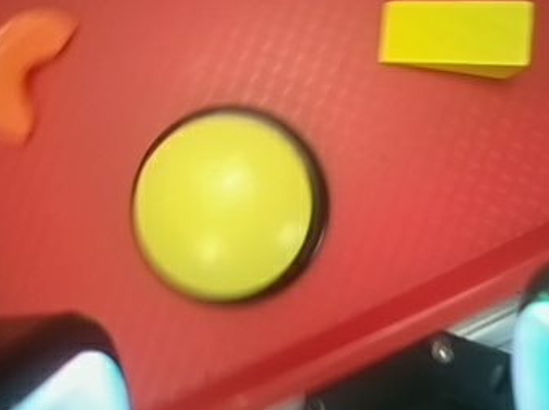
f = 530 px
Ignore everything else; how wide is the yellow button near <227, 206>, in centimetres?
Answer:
8.0cm
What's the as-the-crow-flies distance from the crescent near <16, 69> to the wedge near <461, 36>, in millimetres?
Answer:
206mm
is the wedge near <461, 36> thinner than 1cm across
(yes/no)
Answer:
no
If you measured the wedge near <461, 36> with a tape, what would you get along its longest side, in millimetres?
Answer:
69mm
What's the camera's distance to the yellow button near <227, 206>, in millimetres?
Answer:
211mm
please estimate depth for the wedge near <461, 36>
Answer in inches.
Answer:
9.5in
